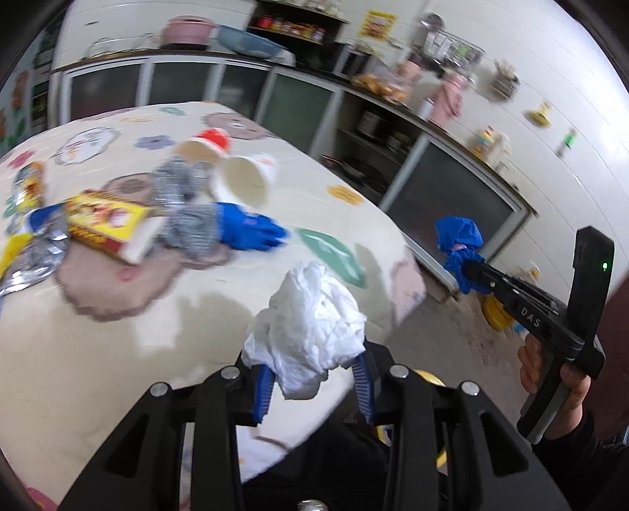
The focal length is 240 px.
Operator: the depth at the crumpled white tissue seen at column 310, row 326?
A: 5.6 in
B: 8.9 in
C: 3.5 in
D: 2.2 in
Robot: C
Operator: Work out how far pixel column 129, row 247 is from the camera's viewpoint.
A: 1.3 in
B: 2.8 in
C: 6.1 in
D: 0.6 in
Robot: C
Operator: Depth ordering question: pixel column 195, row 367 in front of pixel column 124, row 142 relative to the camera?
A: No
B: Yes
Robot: B
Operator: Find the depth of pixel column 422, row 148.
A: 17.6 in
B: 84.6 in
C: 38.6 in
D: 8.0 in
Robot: C
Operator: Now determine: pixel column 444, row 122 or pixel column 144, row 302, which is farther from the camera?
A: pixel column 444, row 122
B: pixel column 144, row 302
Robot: A
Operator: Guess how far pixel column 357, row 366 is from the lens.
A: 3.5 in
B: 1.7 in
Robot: A
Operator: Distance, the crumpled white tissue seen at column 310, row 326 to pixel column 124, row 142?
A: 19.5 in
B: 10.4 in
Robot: A
